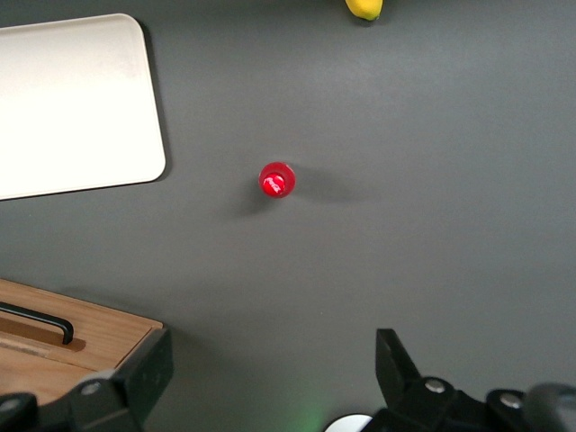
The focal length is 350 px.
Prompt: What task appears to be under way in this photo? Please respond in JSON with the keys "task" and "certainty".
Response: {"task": "unclear; possibly a robot gripper preparing to manipulate objects on a surface", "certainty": "low"}

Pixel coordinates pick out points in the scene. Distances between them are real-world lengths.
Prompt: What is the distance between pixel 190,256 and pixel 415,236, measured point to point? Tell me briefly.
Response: Around 41 cm, point to point.

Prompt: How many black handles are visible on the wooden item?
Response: One handle

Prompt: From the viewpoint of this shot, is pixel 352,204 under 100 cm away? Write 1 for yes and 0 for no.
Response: 1

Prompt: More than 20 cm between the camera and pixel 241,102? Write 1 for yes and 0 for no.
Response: 1

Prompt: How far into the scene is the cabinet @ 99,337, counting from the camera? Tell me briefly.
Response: About 56 cm from the camera.

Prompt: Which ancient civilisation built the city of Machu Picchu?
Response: The Inca civilisation

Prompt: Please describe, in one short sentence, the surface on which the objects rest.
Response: The objects rest on a plain, smooth grey surface.

